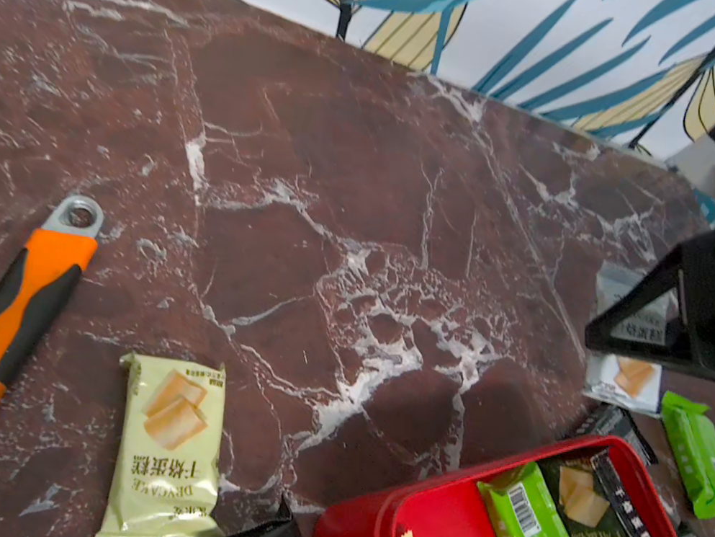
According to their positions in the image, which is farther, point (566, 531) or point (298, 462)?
point (566, 531)

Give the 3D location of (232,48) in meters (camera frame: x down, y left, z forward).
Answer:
(-0.150, 0.094, 0.359)

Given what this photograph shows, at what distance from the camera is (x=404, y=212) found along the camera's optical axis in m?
0.39

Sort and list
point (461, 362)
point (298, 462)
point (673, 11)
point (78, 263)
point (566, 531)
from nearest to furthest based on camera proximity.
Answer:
1. point (78, 263)
2. point (298, 462)
3. point (566, 531)
4. point (461, 362)
5. point (673, 11)

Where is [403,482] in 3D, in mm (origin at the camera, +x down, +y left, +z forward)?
(113, -24, 276)

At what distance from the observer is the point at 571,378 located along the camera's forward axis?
40.6 cm

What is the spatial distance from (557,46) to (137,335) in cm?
50.3

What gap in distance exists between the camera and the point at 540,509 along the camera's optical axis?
0.992 feet

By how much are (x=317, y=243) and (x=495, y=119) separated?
283mm

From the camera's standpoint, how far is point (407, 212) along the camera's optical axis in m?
0.39

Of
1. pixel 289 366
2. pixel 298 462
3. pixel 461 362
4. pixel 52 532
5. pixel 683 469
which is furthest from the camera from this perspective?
pixel 683 469

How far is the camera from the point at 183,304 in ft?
0.80

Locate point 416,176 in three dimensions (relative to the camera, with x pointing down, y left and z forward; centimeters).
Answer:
(-6.7, -4.1, 41.3)

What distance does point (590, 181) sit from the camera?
0.58 metres

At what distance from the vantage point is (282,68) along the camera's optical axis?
0.38 m

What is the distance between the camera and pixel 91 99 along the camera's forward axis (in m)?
0.27

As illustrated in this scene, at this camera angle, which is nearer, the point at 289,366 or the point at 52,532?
the point at 52,532

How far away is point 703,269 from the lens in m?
0.29

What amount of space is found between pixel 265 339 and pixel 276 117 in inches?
6.45

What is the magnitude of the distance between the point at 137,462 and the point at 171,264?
0.10 metres

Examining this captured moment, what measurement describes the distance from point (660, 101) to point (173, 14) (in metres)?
0.57

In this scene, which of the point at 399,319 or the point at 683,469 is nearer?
the point at 399,319

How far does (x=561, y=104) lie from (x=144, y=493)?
23.44 inches
